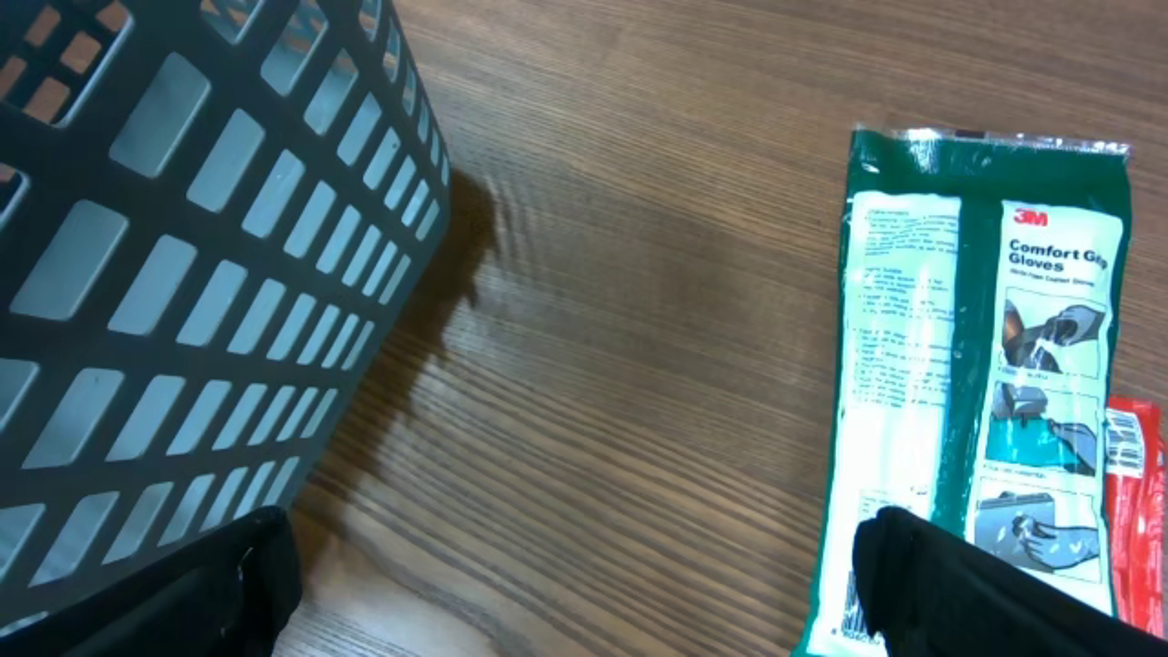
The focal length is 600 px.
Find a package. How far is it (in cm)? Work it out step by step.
Pixel: (988, 229)
Edge pixels: (837, 390), (1102, 407)
Size in pixels = √((1102 − 837)² + (407 − 390)²) = 266 px
True size ≈ 12.5 cm
Distance from the camera = focal length × true size ÷ size in pixels = 600 × 12.5 ÷ 266 = 28.2 cm
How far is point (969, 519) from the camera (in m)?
0.278
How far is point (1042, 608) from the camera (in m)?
0.062
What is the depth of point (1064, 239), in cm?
29.5
